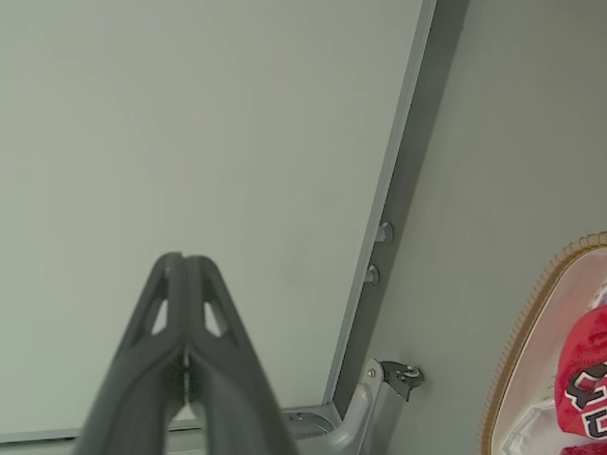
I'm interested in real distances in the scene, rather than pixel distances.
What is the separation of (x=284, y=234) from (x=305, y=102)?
0.213m

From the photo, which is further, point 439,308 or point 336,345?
point 336,345

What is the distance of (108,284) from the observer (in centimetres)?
77.8

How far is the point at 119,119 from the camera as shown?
67.1 centimetres

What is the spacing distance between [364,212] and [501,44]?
291 millimetres

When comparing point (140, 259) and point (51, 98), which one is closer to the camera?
point (51, 98)

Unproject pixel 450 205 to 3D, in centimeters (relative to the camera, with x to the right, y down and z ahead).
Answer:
(21.2, -3.2, 83.8)

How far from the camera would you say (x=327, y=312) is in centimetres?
96.7

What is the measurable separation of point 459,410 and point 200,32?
660 millimetres

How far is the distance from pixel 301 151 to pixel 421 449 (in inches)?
21.47

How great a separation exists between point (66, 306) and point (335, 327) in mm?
501

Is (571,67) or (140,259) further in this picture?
(140,259)

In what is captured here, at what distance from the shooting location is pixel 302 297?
93.4 cm

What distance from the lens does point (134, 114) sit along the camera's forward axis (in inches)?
26.65

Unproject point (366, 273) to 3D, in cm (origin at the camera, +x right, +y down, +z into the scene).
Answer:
(10.6, 8.1, 94.3)

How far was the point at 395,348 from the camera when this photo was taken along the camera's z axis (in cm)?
98.3

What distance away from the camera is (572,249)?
1.466ft

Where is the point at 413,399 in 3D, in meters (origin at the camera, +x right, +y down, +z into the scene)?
(0.186, 0.298, 0.930)

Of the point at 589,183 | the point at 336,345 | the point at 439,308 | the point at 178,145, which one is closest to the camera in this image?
the point at 589,183

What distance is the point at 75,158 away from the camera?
2.201 feet

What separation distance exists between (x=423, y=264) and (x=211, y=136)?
412mm

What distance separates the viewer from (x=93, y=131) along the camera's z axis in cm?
66.4

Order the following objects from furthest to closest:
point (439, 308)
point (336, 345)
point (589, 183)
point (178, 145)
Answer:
point (336, 345) > point (439, 308) > point (178, 145) > point (589, 183)
